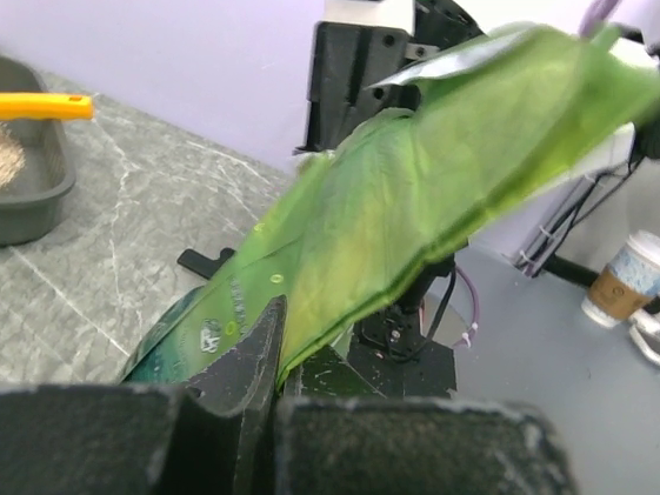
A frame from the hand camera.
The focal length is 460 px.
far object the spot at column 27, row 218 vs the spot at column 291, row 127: the spot at column 291, row 127
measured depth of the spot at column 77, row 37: 0.75 m
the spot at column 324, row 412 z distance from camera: 0.03 m
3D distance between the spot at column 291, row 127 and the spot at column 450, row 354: 0.45 m
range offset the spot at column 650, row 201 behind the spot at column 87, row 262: 0.41 m
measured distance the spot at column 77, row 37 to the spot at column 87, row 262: 0.52 m
